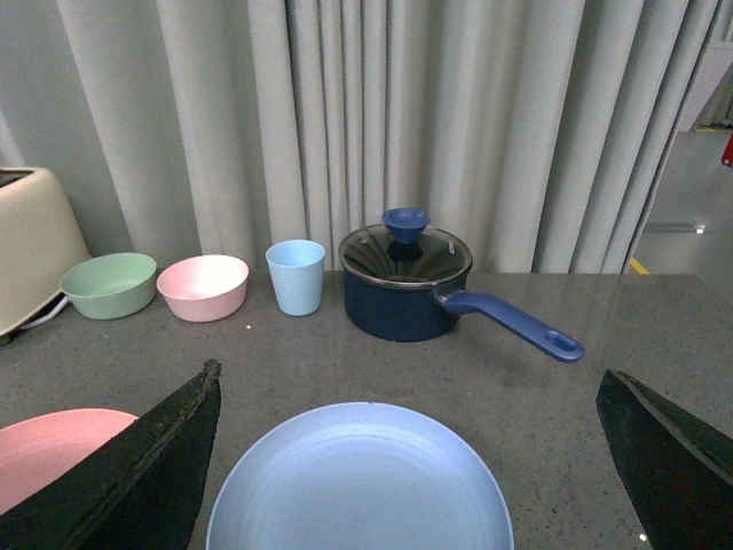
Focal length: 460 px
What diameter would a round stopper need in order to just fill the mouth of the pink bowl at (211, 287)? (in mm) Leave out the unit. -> 111
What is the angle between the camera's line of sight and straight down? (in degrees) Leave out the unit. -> 62
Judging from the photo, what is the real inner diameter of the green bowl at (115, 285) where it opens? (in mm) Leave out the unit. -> 107
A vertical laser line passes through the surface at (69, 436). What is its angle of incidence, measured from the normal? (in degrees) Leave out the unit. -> 39
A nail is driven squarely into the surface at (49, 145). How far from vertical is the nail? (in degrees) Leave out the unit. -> 87
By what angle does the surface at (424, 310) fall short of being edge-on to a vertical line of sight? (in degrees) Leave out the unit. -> 7
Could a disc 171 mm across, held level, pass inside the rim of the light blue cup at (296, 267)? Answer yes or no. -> No.
